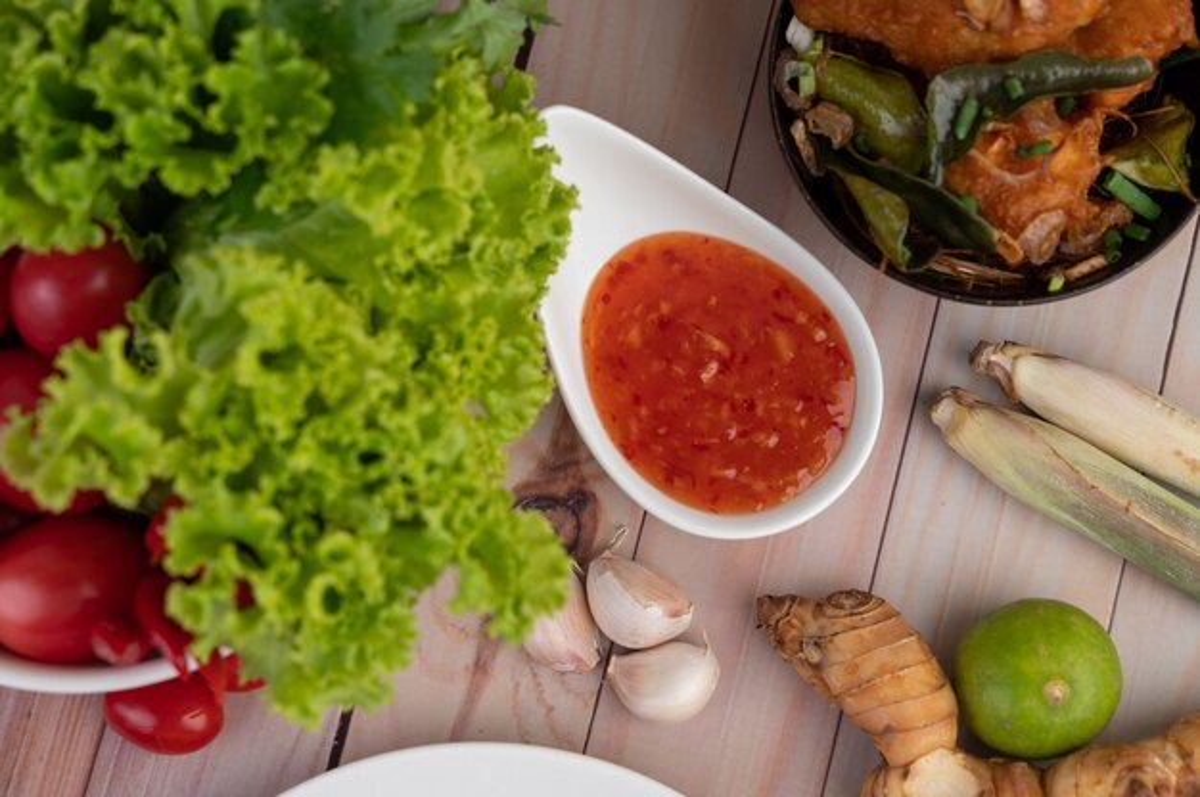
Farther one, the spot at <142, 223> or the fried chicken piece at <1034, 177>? The fried chicken piece at <1034, 177>
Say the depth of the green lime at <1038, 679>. 58.0 cm
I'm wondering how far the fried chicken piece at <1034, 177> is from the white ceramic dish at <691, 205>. 9.4 cm
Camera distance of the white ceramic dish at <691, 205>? 58.7 cm
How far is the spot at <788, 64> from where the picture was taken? 56.4 cm
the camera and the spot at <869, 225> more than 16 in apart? Yes
